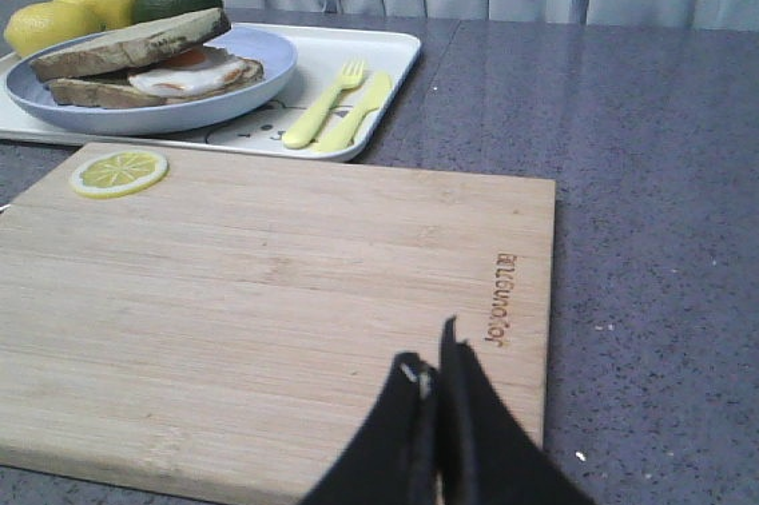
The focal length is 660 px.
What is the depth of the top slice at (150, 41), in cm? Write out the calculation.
Actual span ≈ 15.9 cm
Endpoints: (36, 74), (228, 20)
Span in pixels = √((228 - 36)² + (74 - 20)²) = 199 px
Depth = focal length × actual span / span in pixels = 660 × 15.9 / 199 = 52.7 cm
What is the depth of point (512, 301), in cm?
32.5
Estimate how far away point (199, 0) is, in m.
0.65
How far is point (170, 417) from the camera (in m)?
0.27
